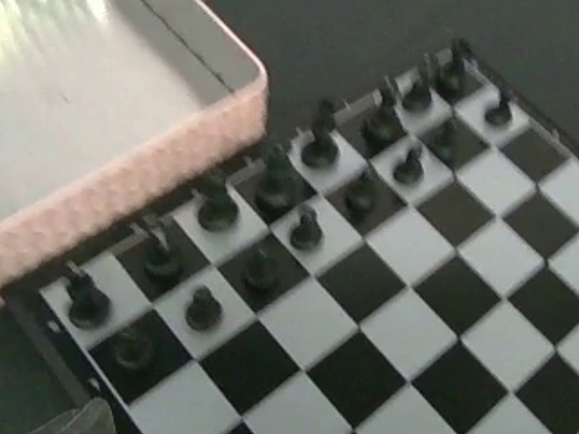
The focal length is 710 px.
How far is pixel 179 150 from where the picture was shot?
33.0cm

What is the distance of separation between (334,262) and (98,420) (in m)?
0.238

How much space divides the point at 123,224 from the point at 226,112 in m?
0.069

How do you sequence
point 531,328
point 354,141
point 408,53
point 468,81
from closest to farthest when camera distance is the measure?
point 531,328, point 354,141, point 468,81, point 408,53

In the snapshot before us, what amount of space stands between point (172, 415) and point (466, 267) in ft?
0.480

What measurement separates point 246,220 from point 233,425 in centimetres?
9.5

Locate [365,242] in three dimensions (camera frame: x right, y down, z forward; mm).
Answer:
(36, 12, 333)

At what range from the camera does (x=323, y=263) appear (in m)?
0.326

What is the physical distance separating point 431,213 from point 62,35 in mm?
228

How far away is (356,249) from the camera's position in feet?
1.085

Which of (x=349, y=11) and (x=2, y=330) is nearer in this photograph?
(x=2, y=330)

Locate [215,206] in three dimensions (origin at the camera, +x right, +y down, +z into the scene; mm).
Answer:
(-32, -5, 325)

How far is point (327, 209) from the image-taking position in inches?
13.43

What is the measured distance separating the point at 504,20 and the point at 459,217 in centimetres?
17.2

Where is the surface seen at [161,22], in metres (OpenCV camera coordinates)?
(-0.072, -0.111, 0.413)

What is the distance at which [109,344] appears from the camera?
30.1cm

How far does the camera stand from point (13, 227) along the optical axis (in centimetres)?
29.4

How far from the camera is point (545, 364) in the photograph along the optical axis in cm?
30.5

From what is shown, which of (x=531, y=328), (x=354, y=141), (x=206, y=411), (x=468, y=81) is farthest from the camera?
(x=468, y=81)

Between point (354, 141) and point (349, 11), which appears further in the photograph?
point (349, 11)

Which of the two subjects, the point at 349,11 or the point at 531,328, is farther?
the point at 349,11

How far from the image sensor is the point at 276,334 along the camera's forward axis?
307 mm

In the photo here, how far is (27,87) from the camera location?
38.6 cm
